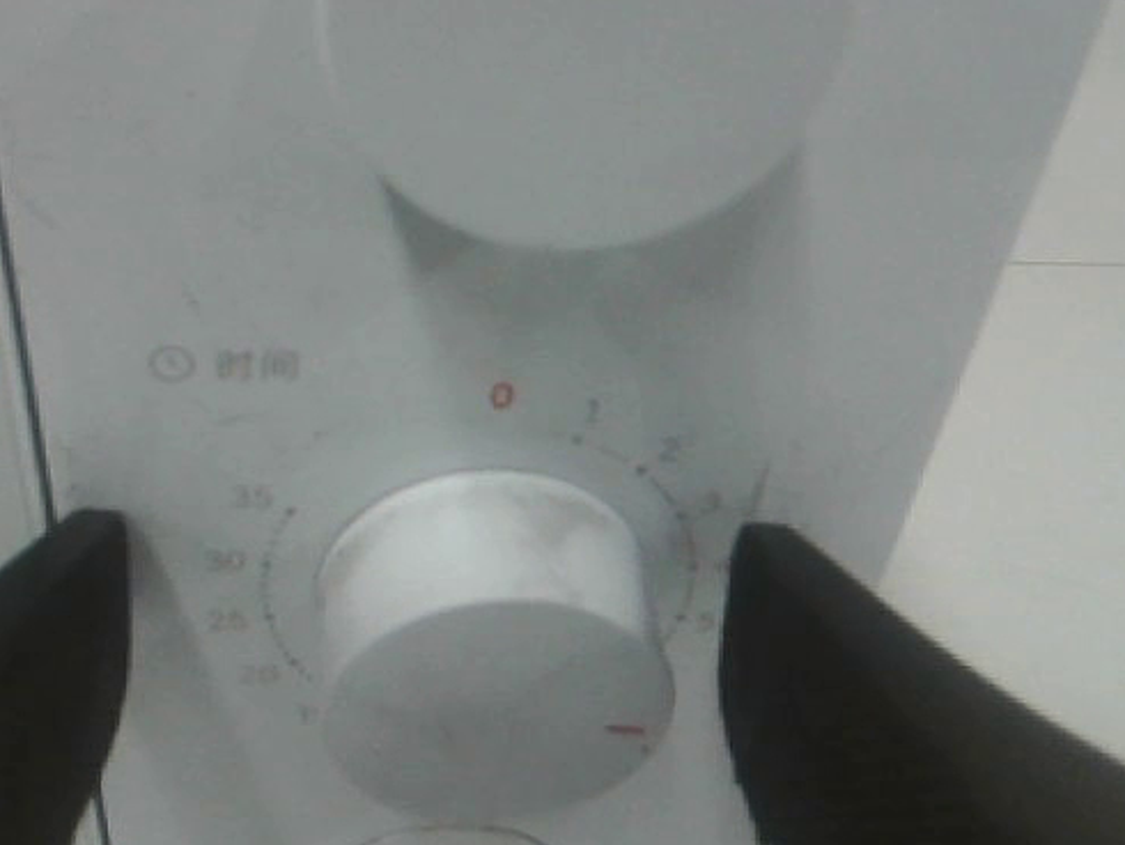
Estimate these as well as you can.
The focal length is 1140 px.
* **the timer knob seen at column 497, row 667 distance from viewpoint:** 11 cm
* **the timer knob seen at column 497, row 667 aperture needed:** 3 cm
